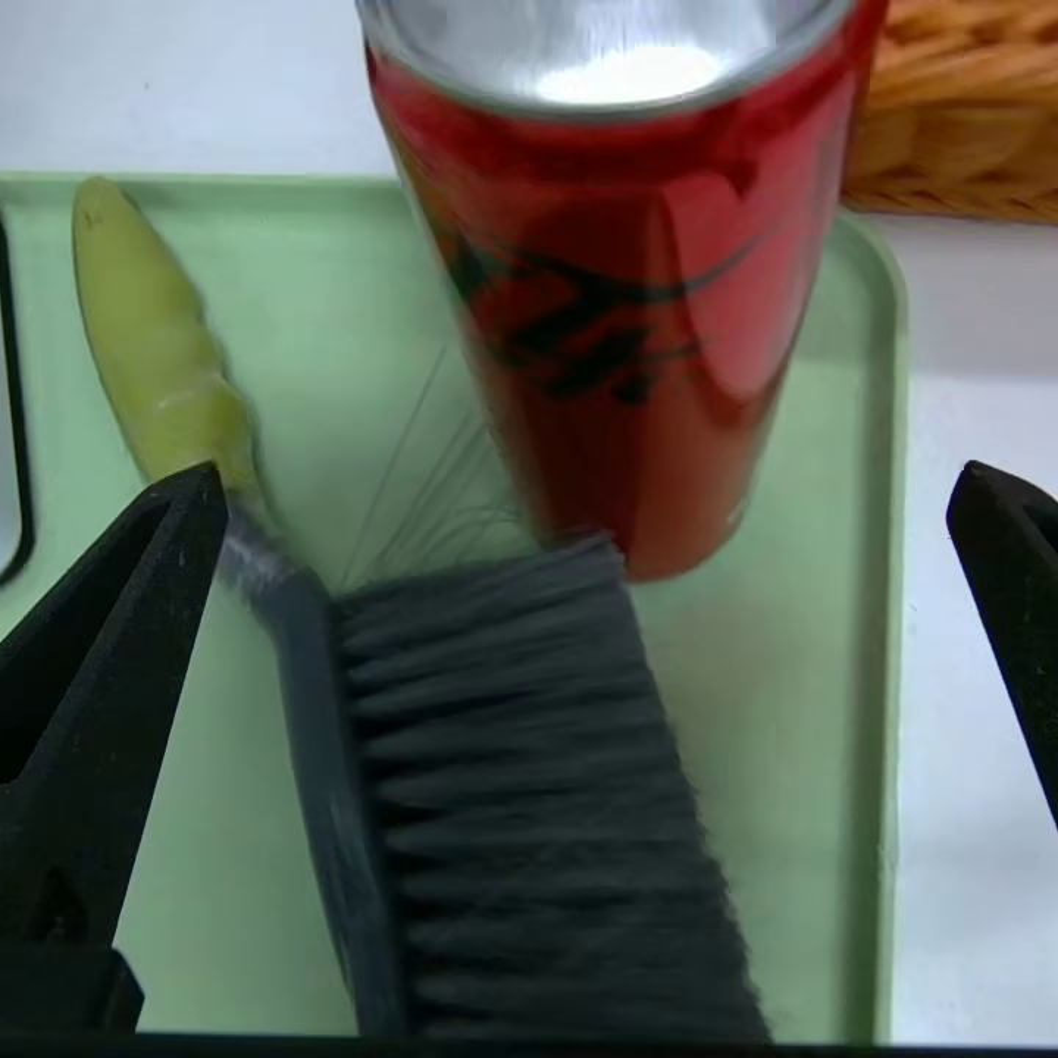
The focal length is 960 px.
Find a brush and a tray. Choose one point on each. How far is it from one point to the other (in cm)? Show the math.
Brush: pixel (523, 886), depth ~ 16.2 cm
Tray: pixel (770, 629), depth ~ 22.1 cm
Offset in the image plane ~ 7.0 cm
Depth offset = 22.1 - 16.2 = 5.9 cm
Total distance = sqrt(offset in the image plane**2 + depth offset**2) = sqrt(7.0**2 + 5.9**2) = 9.2 cm
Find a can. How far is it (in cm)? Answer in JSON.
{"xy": [614, 130], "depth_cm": 9.1}
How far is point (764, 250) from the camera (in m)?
0.113
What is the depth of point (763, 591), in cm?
22.5
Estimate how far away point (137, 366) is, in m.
0.229
